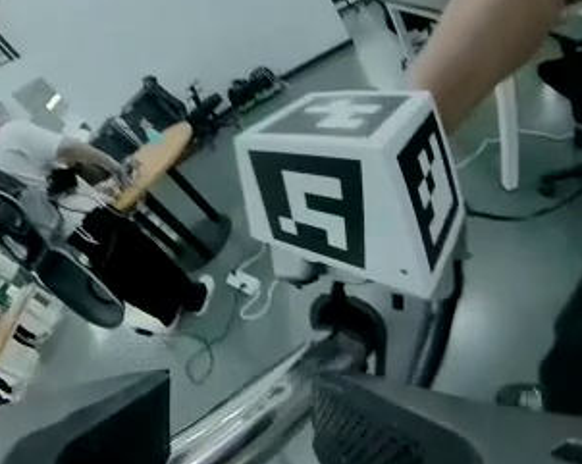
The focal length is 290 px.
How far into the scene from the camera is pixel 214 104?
3.344 m

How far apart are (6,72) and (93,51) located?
1445mm

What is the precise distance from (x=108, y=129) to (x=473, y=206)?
4.184m

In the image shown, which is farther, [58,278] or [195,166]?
[195,166]

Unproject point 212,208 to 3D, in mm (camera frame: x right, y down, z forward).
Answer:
(-610, -184, 2225)

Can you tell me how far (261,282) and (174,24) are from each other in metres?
3.492

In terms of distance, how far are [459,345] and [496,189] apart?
74.9 centimetres

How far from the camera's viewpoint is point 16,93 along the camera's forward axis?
2.822 meters

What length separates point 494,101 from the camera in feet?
5.204

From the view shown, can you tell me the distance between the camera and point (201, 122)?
3392 mm

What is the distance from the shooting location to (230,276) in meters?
1.722

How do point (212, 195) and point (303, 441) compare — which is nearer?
point (303, 441)

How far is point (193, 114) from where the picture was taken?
3.310 meters

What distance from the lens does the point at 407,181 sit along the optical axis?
0.320 feet

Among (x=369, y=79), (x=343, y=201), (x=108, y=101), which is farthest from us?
(x=108, y=101)

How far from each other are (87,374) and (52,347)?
3.695 feet

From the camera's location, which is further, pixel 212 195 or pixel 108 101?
pixel 108 101

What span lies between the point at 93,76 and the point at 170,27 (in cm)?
136.9

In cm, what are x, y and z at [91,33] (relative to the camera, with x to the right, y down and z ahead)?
(-258.3, -272.6, 288.8)

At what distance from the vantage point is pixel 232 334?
1458mm

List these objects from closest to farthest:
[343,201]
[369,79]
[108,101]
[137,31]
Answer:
[343,201] < [369,79] < [137,31] < [108,101]

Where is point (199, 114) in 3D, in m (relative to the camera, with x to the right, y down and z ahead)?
(-1.100, -1.467, 3.323)

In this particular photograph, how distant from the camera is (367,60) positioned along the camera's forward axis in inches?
113.48
